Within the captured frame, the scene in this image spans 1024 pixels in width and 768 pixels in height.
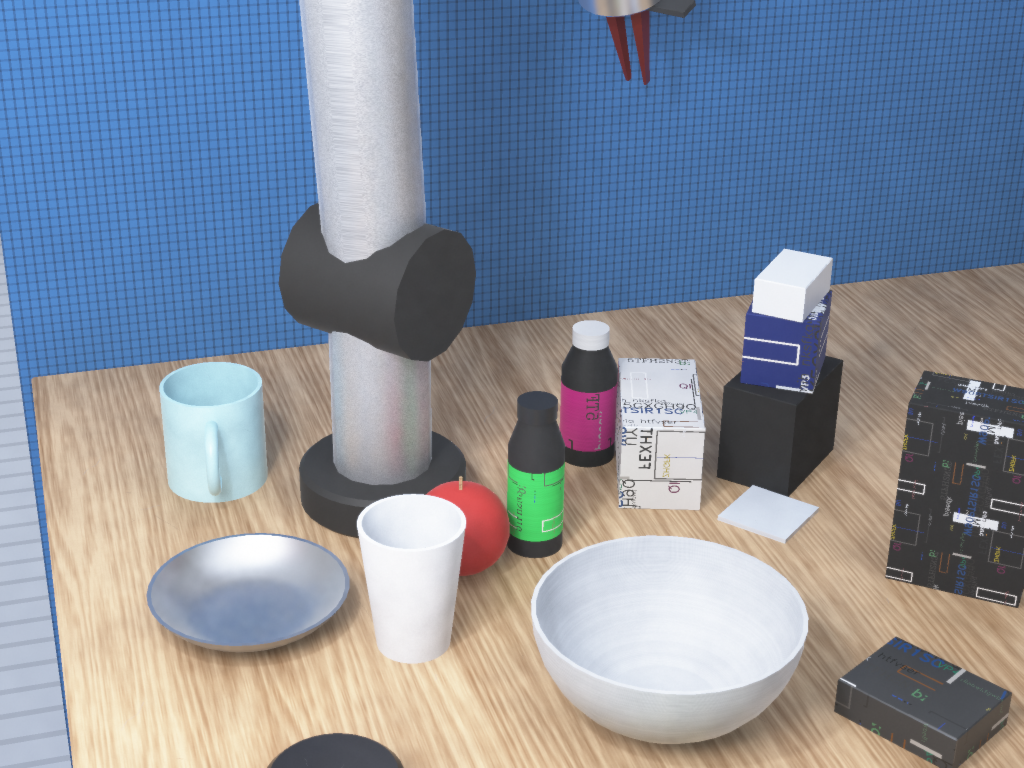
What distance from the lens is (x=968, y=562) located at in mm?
1234

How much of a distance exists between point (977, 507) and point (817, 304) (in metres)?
0.222

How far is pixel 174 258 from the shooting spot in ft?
5.026

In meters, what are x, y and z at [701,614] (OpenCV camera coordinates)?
(0.131, 0.159, 1.174)

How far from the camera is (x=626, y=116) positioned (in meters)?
1.599

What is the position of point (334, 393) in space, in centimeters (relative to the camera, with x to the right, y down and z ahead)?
(-13.6, 0.7, 129.9)

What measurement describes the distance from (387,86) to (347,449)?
0.295 metres

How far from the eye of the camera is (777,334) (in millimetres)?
1333

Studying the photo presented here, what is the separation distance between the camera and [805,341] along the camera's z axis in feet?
4.356

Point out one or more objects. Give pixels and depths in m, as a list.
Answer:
- box (792, 285): 1.309 m

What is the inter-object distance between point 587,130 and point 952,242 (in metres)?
0.436

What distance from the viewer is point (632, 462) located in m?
1.332

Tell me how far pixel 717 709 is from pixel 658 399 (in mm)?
378

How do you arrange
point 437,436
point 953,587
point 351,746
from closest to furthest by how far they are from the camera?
point 351,746 → point 953,587 → point 437,436

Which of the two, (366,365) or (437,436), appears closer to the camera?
(366,365)

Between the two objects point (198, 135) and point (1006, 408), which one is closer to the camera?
point (1006, 408)

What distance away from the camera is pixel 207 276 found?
1549mm

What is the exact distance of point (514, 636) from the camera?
3.923ft
